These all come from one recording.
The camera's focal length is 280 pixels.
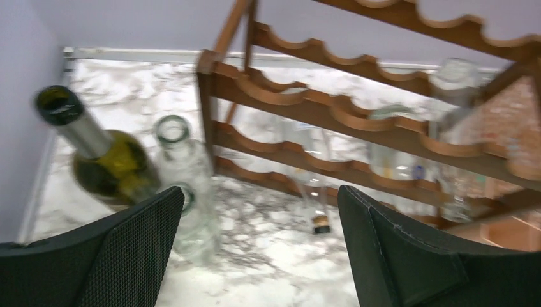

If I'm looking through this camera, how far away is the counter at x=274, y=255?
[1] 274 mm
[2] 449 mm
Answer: 2
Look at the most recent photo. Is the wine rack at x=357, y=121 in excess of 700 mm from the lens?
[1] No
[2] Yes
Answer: 1
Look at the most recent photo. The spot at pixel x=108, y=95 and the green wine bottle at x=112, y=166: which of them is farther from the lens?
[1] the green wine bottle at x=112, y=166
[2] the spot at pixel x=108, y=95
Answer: 2
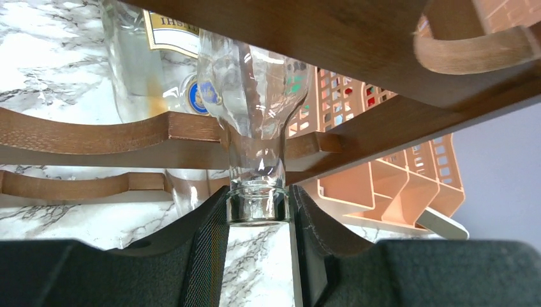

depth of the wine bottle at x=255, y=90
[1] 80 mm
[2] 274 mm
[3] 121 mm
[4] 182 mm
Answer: 3
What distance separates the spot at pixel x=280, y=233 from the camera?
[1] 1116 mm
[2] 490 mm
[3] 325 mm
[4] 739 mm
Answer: 3
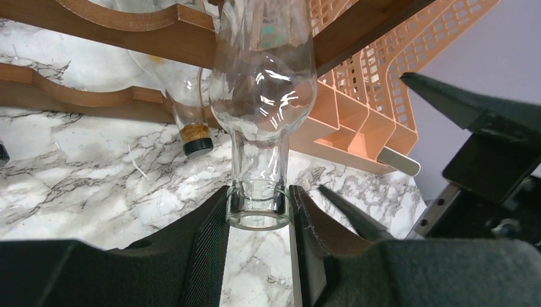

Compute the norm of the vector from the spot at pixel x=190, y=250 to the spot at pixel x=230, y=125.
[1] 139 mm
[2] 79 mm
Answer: 2
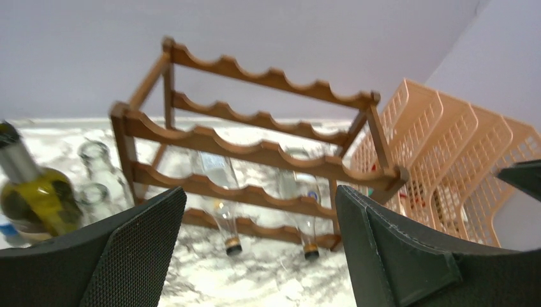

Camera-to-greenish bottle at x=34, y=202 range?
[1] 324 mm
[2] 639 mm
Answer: 1
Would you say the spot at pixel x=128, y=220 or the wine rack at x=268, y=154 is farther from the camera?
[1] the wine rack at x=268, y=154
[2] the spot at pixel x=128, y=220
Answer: 1
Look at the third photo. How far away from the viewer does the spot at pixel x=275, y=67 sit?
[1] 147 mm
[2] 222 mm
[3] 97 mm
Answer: 1
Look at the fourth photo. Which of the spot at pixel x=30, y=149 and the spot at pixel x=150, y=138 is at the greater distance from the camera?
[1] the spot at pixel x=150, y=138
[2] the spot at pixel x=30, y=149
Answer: 2
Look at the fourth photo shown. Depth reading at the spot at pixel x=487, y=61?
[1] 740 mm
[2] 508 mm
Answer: 1
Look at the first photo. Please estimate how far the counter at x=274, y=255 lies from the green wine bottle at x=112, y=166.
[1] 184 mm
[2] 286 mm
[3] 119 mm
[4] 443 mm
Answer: 2
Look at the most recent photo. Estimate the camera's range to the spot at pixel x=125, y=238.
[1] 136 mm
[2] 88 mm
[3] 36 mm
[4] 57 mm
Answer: 2
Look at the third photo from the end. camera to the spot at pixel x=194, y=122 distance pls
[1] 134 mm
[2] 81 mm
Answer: 1
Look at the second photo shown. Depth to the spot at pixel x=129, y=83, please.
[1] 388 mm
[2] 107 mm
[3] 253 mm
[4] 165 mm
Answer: 3
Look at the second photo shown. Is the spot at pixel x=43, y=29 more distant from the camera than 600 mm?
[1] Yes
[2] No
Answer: 2
